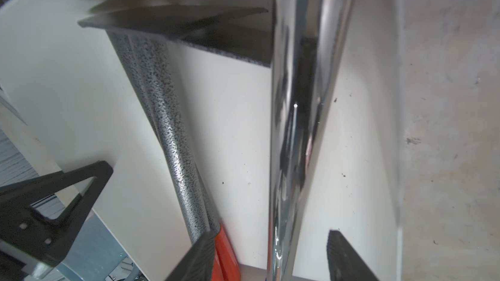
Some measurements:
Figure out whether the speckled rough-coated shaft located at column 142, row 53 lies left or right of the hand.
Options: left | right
left

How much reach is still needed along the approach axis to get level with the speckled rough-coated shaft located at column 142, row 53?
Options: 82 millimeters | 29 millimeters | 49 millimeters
82 millimeters

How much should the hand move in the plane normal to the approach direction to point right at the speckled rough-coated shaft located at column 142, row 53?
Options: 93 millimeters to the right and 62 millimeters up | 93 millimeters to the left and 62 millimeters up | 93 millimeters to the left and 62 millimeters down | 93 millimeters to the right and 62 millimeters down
93 millimeters to the left and 62 millimeters up

